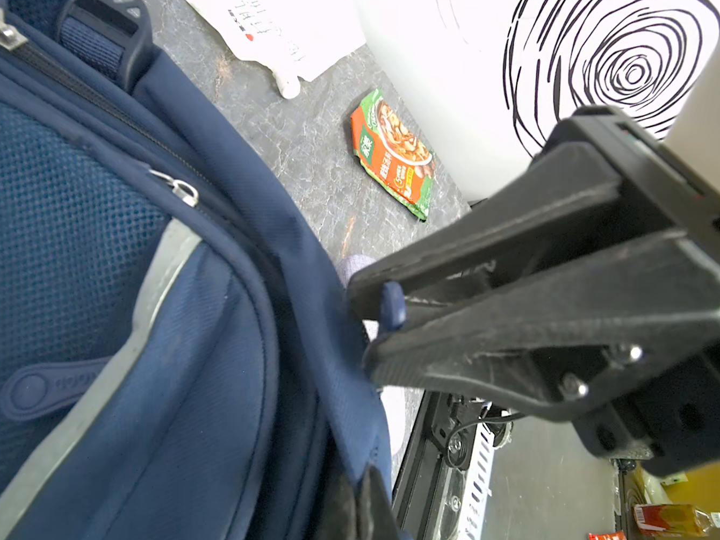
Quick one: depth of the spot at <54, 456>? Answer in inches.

3.2 inches

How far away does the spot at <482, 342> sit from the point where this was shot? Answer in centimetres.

8.6 centimetres

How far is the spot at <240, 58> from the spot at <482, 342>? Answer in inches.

13.1 inches

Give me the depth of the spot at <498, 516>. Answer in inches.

15.4 inches

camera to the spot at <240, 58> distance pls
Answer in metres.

0.322 metres

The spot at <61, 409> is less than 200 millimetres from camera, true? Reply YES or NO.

YES

